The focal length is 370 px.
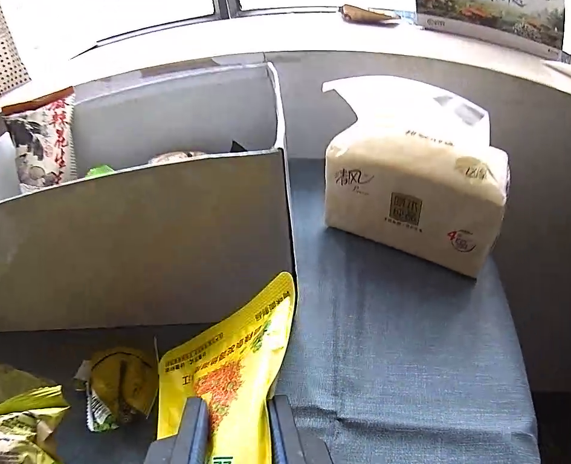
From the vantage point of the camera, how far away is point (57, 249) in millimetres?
194

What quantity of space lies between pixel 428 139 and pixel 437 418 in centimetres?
18.9

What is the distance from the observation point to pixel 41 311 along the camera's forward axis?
0.228m

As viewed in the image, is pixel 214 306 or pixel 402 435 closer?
pixel 402 435

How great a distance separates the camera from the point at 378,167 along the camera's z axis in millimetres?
259

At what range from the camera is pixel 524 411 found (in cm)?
17.6

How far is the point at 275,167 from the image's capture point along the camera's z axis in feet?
0.570

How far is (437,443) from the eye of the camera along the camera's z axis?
6.58 inches

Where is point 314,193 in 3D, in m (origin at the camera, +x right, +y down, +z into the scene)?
(0.029, -0.038, 0.363)

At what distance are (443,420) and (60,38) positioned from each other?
1.027 meters

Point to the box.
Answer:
[119,240]

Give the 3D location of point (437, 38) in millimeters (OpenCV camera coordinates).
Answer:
(227, -294, 464)

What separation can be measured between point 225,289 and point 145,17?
37.38 inches

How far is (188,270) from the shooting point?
0.211 metres

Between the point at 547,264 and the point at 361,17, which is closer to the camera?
the point at 547,264

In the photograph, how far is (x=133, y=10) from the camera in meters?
0.834

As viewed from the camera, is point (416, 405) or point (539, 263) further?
point (539, 263)

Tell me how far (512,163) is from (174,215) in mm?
380

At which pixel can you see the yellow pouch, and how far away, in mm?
(234,409), 106 mm
